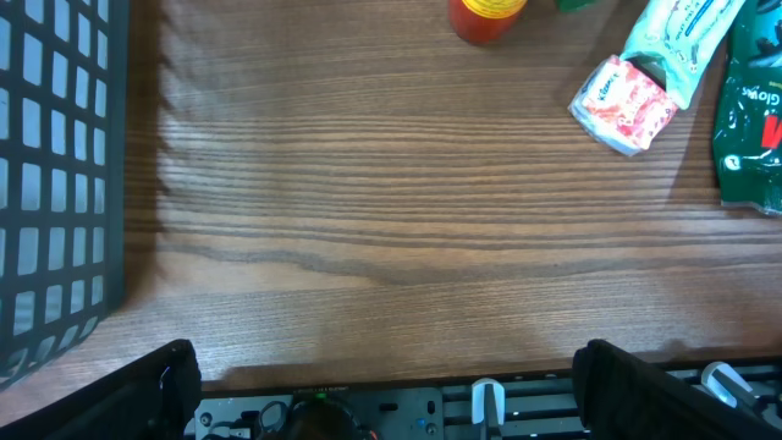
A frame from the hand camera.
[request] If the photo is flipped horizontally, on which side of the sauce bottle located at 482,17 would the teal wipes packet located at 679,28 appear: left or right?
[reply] left
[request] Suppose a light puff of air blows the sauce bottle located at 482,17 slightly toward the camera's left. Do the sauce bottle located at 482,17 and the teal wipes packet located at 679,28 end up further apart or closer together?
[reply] further apart
